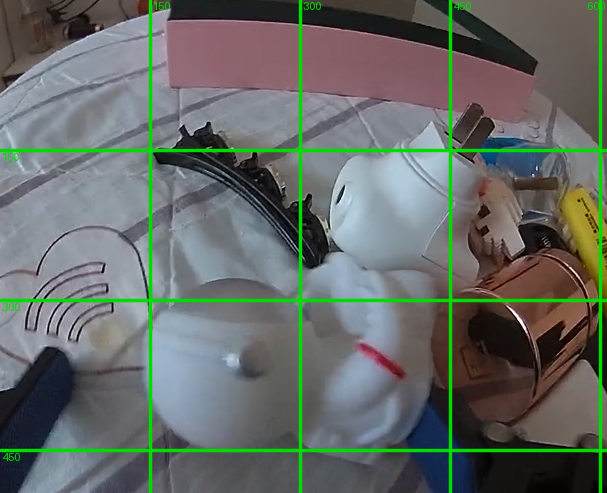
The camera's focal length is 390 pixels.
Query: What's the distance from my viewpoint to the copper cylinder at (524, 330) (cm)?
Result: 9.5 centimeters.
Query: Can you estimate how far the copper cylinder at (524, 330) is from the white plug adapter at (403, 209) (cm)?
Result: 5.3 centimeters.
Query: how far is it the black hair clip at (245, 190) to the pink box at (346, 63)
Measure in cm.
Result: 13.3 centimeters.
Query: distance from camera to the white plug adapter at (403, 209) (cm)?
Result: 12.3 centimeters.
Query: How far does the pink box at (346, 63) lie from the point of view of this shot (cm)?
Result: 23.3 centimeters.
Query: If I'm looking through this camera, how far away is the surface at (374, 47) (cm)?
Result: 22.7 centimeters.
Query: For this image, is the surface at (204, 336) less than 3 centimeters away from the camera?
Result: No.
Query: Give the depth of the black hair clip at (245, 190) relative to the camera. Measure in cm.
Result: 15.7 centimeters.
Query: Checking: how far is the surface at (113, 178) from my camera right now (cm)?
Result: 15.5 centimeters.
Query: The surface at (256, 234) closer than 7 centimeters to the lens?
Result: No.
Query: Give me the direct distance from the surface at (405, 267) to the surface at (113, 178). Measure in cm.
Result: 12.5 centimeters.
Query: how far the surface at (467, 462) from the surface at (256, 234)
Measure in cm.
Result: 11.0 centimeters.
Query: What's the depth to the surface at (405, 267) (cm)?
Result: 12.9 centimeters.
